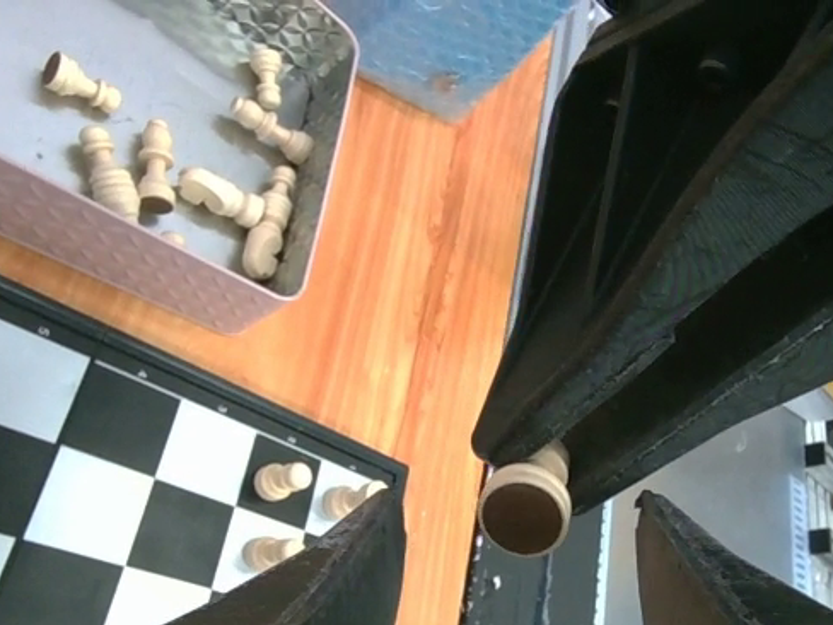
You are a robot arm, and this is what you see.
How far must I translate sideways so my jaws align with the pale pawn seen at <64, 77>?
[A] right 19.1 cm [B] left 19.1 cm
[B]
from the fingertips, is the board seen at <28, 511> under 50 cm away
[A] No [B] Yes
[B]
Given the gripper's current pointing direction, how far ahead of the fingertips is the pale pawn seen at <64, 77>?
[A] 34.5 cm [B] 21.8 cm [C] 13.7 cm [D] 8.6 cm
[B]
